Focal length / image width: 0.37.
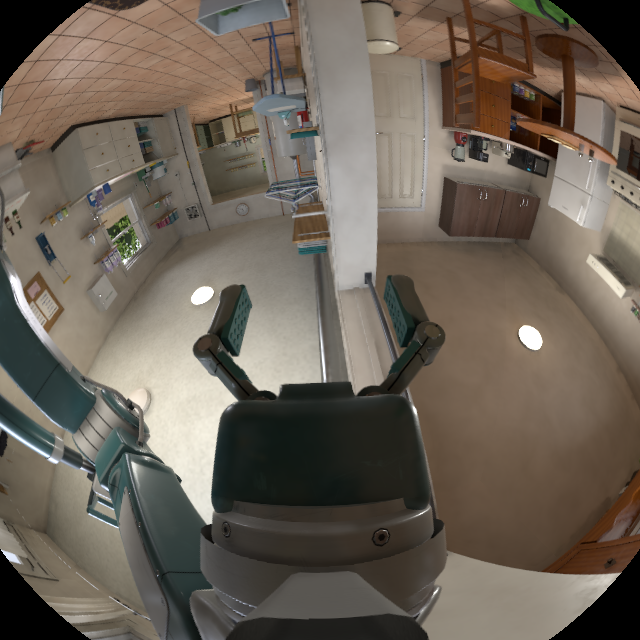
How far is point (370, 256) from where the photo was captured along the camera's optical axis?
1418 millimetres

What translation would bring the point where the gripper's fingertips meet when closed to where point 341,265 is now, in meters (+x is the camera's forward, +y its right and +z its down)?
(1.338, 0.137, -0.326)

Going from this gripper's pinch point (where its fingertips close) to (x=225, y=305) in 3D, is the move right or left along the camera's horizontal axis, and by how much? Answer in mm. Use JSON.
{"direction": "left", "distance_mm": 42}

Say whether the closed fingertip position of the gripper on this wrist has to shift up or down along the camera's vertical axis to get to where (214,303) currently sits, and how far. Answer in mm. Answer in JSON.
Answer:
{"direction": "up", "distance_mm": 163}

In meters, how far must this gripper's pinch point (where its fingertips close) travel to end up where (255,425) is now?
0.078

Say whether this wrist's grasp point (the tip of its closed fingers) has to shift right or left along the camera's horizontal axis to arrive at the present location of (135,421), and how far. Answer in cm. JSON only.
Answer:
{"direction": "left", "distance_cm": 22.8}

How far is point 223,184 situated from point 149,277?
5.158 metres

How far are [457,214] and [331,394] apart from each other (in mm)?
3134

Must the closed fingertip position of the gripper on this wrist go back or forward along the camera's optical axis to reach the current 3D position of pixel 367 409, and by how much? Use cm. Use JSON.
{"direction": "back", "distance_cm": 6.2}

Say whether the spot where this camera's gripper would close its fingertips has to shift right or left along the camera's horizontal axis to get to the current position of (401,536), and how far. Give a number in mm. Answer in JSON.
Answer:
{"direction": "right", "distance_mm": 18}

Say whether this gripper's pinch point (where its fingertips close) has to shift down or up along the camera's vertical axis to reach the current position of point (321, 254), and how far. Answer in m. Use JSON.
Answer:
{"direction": "up", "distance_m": 0.663}

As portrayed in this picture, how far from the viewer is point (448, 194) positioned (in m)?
2.344

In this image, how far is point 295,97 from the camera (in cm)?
102.5

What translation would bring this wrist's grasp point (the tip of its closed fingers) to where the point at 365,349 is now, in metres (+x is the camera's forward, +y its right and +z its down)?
(1.108, 0.241, 0.171)

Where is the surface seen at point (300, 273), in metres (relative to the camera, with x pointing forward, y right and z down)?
(2.583, -0.216, -0.514)

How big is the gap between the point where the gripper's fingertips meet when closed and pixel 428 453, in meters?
1.527

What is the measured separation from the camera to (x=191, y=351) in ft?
6.336

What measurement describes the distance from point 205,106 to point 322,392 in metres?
5.646

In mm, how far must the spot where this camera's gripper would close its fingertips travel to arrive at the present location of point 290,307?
2098

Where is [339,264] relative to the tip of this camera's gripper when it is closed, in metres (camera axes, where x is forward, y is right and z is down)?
(1.332, 0.124, -0.331)
